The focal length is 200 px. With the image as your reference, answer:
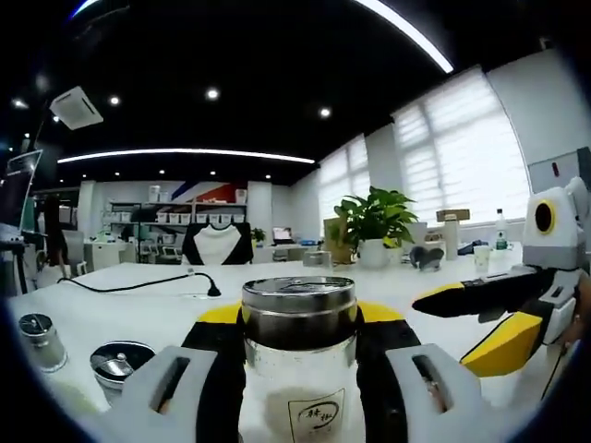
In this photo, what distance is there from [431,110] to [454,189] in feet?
3.55

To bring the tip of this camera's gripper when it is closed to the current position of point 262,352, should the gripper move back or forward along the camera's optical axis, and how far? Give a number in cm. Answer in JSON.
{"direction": "back", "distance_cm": 5.5}

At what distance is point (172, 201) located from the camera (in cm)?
420.0

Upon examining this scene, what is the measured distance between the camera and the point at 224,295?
0.44 m

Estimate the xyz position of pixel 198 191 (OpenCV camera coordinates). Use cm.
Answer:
(-280.9, -76.2, 470.0)

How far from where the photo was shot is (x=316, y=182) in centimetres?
458.3

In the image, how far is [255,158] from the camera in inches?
182.63

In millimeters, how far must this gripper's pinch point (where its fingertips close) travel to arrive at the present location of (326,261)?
213

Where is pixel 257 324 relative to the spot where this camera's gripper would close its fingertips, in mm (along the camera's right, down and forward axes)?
(-16, -7, -53)

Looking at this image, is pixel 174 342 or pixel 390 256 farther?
pixel 390 256

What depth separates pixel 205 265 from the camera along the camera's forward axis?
102.1cm

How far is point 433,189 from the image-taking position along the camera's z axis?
1.94 metres

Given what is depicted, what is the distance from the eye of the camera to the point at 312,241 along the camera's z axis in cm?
358.0

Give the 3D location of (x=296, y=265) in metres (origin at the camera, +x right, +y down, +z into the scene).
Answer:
(-0.025, 0.244, 1.016)

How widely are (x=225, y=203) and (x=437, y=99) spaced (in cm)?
489.4

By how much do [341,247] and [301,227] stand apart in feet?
13.86

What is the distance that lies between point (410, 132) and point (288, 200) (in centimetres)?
395.6

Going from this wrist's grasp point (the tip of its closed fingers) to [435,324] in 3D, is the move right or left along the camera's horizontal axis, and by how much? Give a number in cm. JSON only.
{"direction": "right", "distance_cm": 21.2}

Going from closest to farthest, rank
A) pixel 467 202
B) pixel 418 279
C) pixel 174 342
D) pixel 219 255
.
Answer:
pixel 174 342, pixel 418 279, pixel 219 255, pixel 467 202

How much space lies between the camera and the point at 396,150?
2.43 meters

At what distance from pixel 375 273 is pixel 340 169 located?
3.31m

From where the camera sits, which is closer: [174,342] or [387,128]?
[174,342]

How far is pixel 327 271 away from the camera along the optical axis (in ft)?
1.09

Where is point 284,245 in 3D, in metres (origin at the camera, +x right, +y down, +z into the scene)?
(-0.286, 0.433, 3.280)

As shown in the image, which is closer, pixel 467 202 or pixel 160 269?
pixel 160 269

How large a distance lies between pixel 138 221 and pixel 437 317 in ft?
13.15

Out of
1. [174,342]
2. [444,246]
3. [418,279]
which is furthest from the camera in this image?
[444,246]
